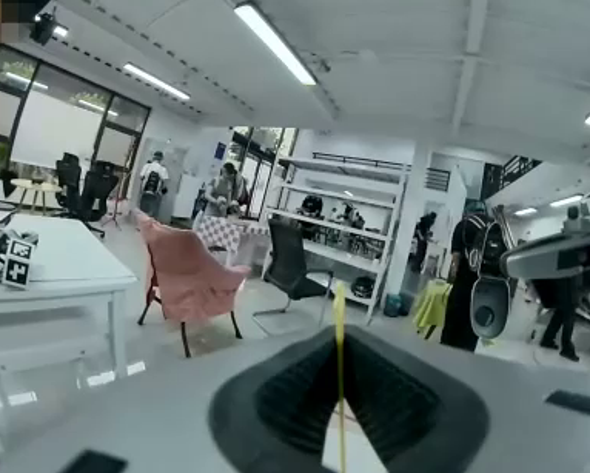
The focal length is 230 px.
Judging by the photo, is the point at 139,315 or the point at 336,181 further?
the point at 336,181

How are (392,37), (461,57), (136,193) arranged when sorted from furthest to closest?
(136,193), (392,37), (461,57)

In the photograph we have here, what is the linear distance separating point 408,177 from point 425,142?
1.879 feet

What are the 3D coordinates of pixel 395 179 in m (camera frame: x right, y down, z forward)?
(1.277, -0.732, 2.750)

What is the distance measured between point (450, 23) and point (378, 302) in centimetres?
308.8

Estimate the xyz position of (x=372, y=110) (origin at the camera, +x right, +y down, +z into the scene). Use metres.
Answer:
(1.077, -1.845, 2.967)

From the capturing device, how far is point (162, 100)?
4.024m

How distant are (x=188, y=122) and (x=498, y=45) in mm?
5198

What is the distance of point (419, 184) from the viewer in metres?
2.749

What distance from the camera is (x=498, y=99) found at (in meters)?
1.657

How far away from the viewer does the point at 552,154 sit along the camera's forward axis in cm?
180.7

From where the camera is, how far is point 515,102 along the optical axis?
1563 millimetres

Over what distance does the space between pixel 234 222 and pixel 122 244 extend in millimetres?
1812

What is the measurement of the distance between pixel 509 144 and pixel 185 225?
19.306 ft

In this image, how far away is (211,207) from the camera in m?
2.996

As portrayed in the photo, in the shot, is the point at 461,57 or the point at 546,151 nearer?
the point at 461,57

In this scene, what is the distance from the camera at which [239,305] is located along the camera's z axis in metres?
2.265

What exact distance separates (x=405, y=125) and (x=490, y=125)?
3.877 feet

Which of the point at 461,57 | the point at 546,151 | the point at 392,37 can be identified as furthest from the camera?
the point at 546,151

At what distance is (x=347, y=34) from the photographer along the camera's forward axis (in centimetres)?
164.3

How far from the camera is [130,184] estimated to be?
4.108 metres

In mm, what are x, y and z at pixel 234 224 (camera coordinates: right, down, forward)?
(-659, -130, 2568)

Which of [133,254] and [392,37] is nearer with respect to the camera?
[392,37]
